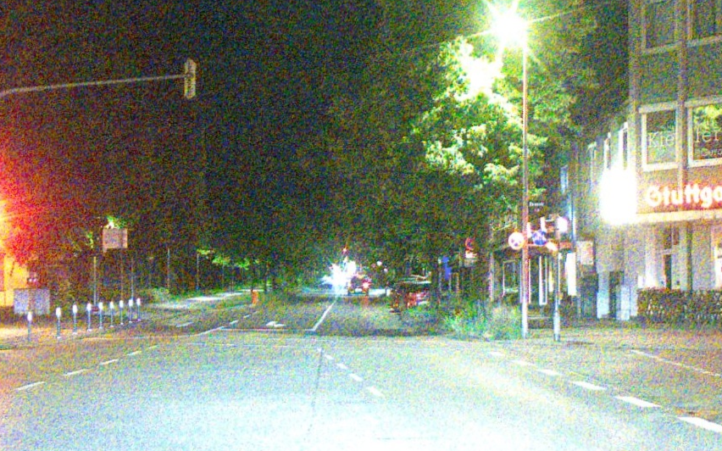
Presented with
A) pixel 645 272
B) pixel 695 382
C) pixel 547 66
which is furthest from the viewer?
pixel 645 272

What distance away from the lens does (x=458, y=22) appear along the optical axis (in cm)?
4211

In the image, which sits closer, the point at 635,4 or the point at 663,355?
the point at 663,355

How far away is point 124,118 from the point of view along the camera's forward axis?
60597 mm

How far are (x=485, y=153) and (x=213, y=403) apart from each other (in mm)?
24341

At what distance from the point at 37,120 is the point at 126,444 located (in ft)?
161

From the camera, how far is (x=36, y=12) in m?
60.8

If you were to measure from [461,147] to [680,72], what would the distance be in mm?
6785

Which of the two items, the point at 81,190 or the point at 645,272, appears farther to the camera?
the point at 81,190

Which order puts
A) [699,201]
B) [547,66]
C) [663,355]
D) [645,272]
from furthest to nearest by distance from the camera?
[645,272], [547,66], [699,201], [663,355]

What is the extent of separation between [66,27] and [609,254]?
2511 centimetres

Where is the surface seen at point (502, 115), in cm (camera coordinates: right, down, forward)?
(404, -298, 3921)

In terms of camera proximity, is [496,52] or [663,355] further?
[496,52]

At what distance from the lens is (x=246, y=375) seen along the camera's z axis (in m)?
22.4

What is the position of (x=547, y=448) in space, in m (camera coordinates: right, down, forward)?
(1.71, 1.96, 12.56)

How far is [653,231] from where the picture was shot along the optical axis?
46.9 m

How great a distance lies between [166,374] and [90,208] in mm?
37696

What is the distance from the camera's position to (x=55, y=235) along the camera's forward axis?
5856 centimetres

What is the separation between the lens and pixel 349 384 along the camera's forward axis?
20596mm

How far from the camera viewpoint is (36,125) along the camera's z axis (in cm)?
5920

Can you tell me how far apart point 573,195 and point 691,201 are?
43.7 ft

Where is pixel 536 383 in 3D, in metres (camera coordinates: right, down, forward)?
(2.73, 2.34, 21.27)

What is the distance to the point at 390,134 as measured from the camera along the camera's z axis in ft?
134
